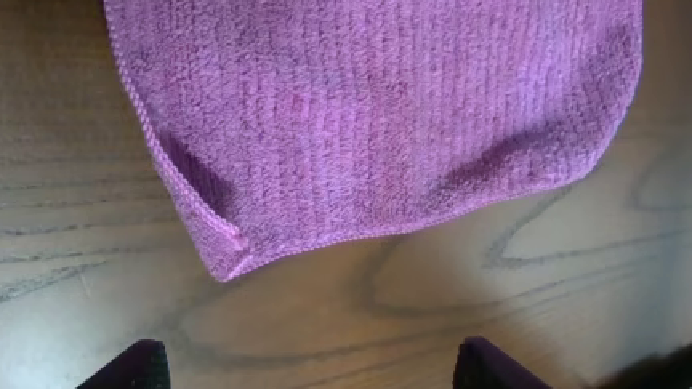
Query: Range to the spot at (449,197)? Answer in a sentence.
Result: From where the picture was taken, the spot at (449,197) is about 26.3 cm away.
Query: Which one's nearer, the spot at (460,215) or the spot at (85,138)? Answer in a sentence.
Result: From the camera's viewpoint, the closer of the spot at (460,215) and the spot at (85,138) is the spot at (85,138).
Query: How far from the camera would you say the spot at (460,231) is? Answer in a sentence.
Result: The distance from the camera to the spot at (460,231) comes out to 28.9 cm.
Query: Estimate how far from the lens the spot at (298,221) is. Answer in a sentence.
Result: The spot at (298,221) appears at a camera distance of 22.3 cm.
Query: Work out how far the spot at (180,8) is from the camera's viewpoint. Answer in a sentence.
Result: The distance between the lens and the spot at (180,8) is 17.2 cm.
